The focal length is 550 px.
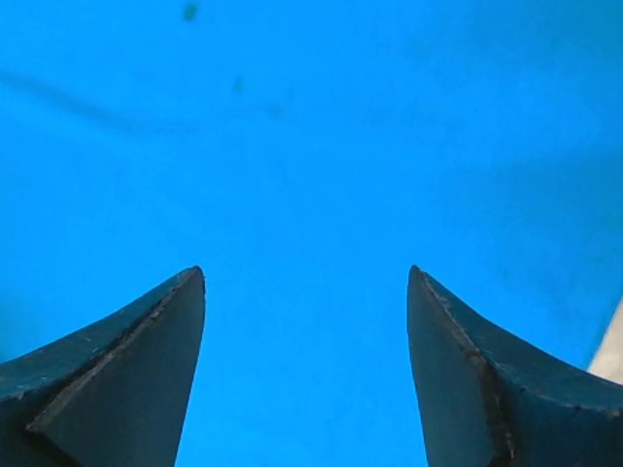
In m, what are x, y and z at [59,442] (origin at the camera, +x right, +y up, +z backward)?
(-0.032, -0.026, -0.071)

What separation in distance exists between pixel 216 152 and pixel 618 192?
0.670 ft

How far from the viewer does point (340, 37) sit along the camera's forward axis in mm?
265

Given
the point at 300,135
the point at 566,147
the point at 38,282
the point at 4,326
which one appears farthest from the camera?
the point at 4,326

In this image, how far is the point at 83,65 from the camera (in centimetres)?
32.2

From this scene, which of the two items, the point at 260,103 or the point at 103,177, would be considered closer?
the point at 260,103

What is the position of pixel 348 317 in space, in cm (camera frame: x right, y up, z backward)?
(2.1, -4.7, -31.5)

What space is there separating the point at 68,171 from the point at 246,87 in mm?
141

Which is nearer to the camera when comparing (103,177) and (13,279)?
(103,177)

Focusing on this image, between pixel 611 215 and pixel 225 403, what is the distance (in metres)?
0.259

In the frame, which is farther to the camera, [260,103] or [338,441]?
[338,441]

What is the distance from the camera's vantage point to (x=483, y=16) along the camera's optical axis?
0.784 feet

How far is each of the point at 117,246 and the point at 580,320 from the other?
27.4 centimetres

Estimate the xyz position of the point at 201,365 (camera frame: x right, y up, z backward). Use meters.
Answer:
(-0.072, -0.086, -0.366)

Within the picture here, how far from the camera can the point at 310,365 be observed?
0.336 m

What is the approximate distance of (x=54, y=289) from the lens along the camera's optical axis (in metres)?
0.392

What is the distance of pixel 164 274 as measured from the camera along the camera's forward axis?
352mm

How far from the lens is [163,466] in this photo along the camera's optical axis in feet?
0.375

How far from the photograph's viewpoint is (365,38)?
26.1 centimetres

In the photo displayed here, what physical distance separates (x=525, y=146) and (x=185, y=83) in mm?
181

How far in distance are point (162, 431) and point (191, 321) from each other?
1.16 inches

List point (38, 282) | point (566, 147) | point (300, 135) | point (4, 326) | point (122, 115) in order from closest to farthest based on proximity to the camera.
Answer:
point (566, 147) → point (300, 135) → point (122, 115) → point (38, 282) → point (4, 326)

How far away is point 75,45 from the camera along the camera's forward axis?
1.047ft
